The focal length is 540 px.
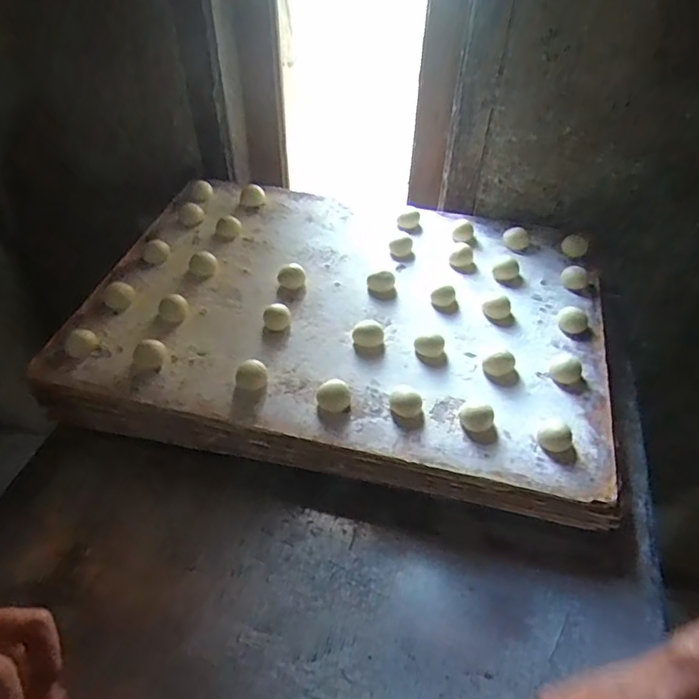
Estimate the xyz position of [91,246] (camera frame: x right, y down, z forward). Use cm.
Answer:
(-56.8, -22.7, 118.9)

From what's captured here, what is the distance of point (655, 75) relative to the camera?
2.205 ft

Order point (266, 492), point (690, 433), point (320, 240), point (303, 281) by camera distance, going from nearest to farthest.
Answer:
point (266, 492), point (303, 281), point (320, 240), point (690, 433)

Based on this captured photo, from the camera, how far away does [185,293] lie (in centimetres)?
67.8

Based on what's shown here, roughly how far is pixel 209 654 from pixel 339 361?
30.1 cm

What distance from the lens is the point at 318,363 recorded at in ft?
1.951

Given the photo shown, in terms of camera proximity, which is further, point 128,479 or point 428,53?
point 428,53

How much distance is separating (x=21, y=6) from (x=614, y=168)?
95.9cm

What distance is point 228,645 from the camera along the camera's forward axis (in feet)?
1.462

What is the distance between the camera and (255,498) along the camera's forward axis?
0.542 metres

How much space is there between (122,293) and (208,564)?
34.4 cm

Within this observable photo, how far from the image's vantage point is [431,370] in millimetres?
585

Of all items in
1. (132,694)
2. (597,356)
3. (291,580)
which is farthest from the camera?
(597,356)

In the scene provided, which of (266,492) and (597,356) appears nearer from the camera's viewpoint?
(266,492)

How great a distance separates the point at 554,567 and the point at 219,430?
0.346 meters

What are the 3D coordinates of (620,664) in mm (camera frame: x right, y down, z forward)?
(210, 243, 418)

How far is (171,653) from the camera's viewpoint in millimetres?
440

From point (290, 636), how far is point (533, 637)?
203mm

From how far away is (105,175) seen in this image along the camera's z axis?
1059mm

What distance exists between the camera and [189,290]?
679mm

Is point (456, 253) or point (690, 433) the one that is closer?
point (456, 253)

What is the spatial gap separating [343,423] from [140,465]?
0.222m

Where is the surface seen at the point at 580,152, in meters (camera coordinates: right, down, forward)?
(0.310, -0.265, 0.727)
